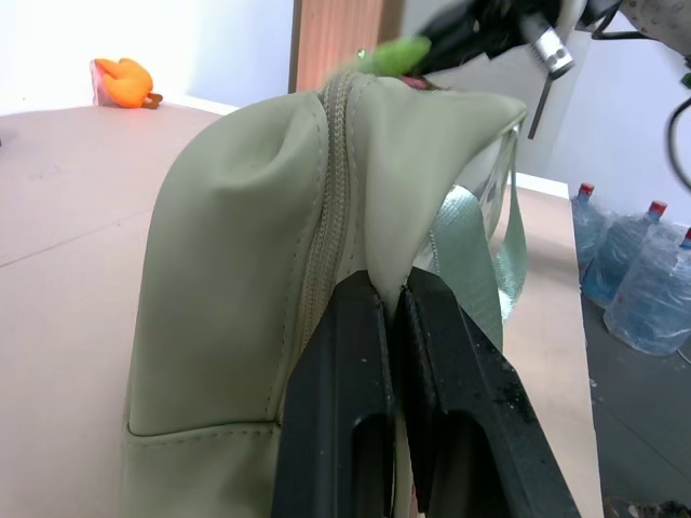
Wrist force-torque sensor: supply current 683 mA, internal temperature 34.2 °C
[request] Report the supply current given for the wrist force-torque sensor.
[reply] The supply current is 683 mA.
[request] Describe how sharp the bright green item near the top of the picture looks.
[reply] It looks blurry, while the bag below it is much sharper.
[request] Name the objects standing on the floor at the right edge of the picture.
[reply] They are large, clear bluish plastic water bottles with red caps.
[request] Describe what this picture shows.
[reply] A black gripper holds the edge of a sage-green zippered bag on a light tabletop, with another robotic arm at the upper right, an orange item at the back of the table and large water bottles on the floor.
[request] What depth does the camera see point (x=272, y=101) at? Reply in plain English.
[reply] Its depth is about 11.1 centimetres.
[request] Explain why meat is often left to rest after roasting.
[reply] Resting helps the meat hold on to its juices, so less liquid runs out when it is sliced.
